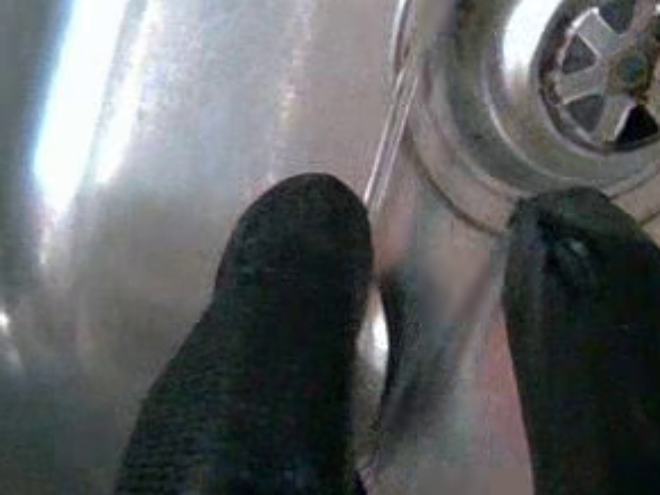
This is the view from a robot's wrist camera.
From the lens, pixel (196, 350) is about 71 millimeters away.
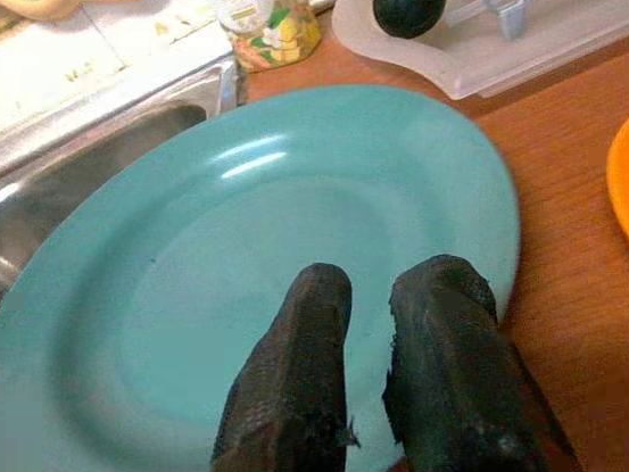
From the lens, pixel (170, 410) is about 175 millimeters away.
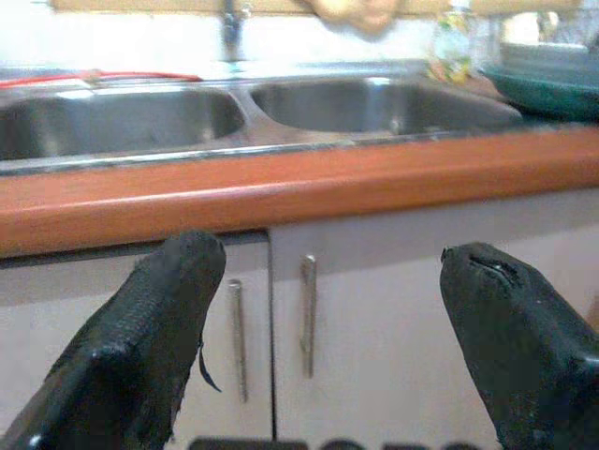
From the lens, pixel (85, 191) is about 257 millimeters away.
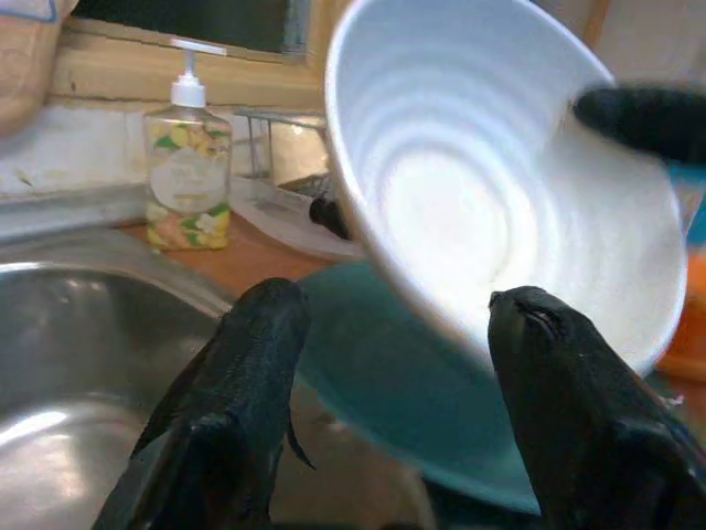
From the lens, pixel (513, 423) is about 85 millimeters away.
